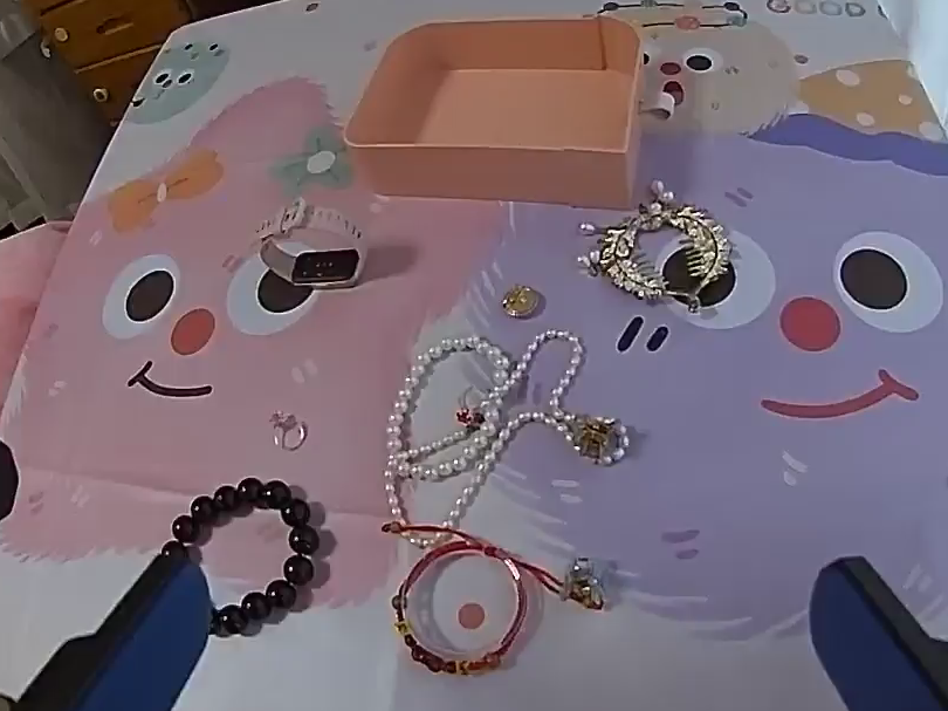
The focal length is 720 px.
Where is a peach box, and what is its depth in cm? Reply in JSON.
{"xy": [465, 108], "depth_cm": 47.7}
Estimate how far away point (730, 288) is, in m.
0.375
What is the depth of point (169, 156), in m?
0.522
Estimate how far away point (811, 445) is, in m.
0.325
